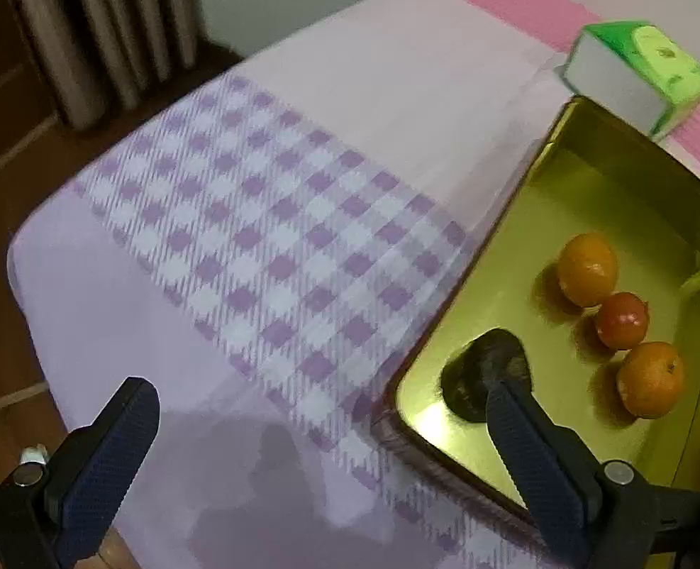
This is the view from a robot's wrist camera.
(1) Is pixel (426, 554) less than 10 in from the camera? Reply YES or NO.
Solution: YES
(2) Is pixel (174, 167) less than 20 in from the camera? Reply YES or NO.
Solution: YES
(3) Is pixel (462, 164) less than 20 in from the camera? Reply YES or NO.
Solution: YES
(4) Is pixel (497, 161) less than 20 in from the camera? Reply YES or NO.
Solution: YES
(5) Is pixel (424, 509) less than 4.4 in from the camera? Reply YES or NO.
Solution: NO
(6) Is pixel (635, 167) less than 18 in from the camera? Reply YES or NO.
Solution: YES
